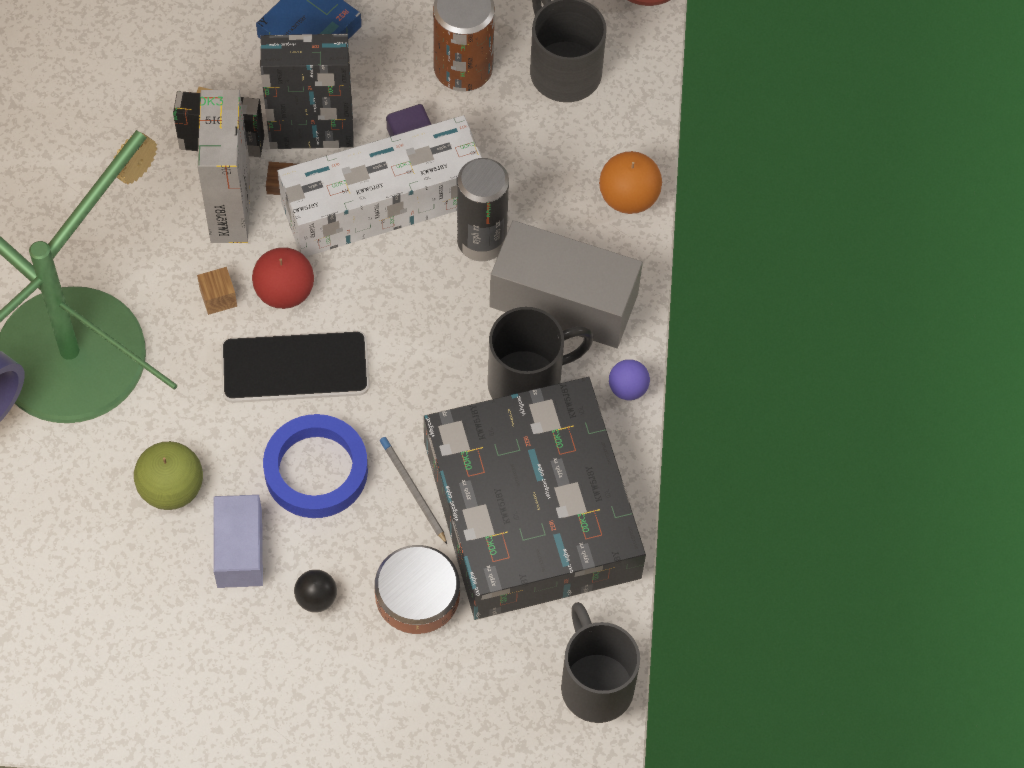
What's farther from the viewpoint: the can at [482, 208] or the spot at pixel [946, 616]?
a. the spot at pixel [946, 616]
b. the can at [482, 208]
a. the spot at pixel [946, 616]

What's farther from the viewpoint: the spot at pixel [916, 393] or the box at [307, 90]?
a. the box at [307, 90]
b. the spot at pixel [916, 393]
b. the spot at pixel [916, 393]

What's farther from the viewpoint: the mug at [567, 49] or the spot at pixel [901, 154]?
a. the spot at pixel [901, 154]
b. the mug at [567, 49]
a. the spot at pixel [901, 154]

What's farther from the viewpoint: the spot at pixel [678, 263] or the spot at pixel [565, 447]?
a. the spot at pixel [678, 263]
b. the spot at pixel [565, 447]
a. the spot at pixel [678, 263]

